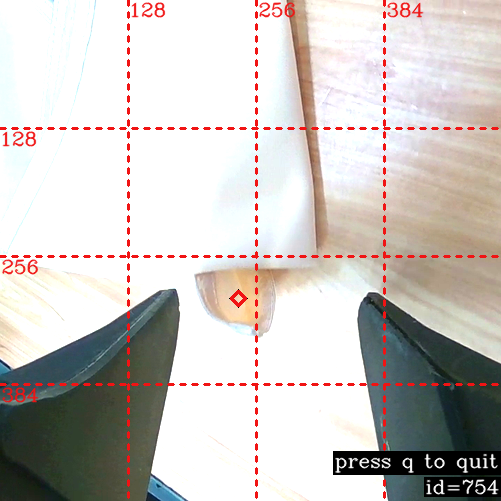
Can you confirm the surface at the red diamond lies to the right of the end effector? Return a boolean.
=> False
